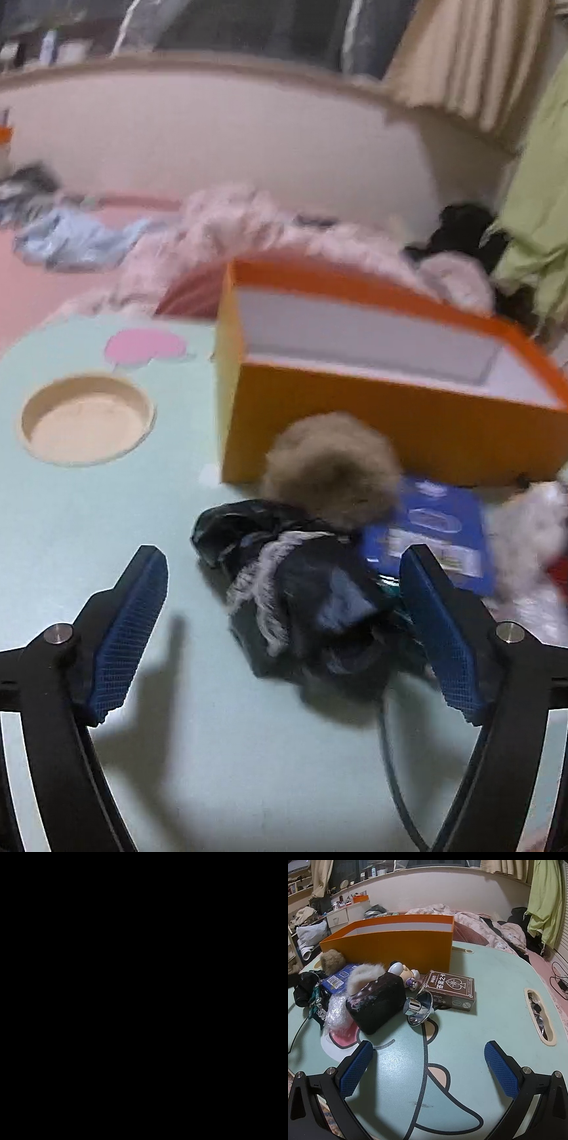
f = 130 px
Between the brown card box near (450, 989) and the orange box near (390, 950), the lens is nearest to the brown card box.
Between the mint-green table near (472, 1032) and pixel (477, 951), the lens is nearest to the mint-green table near (472, 1032).
Between the chrome funnel near (418, 1010) and pixel (326, 929), the lens is nearest to the chrome funnel near (418, 1010).
Between the dark block near (377, 1002) and pixel (516, 990), the lens is nearest to the dark block near (377, 1002).
